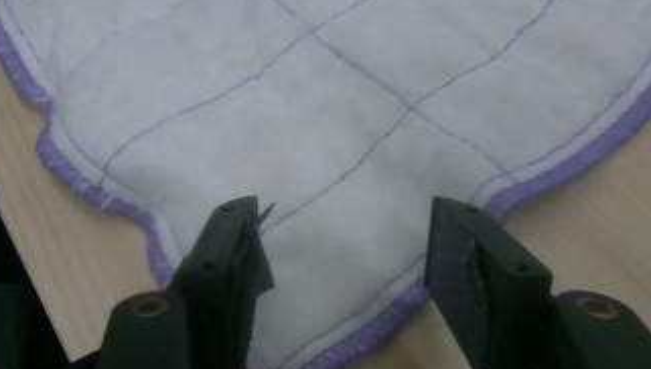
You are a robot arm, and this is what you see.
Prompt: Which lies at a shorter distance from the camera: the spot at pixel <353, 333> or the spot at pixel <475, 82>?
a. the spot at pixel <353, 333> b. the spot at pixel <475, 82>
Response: a.

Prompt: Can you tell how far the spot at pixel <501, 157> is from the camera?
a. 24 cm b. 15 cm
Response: b.

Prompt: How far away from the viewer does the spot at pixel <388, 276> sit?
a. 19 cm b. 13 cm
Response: b.

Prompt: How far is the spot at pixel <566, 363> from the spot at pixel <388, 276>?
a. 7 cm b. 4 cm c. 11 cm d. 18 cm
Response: a.

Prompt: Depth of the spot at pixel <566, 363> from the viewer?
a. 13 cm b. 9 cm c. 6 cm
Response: c.

